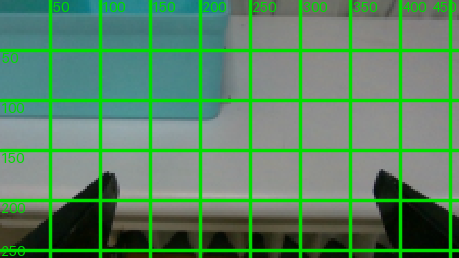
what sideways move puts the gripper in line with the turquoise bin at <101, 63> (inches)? 4.4 left
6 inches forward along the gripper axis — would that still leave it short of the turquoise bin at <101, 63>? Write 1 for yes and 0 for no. 1
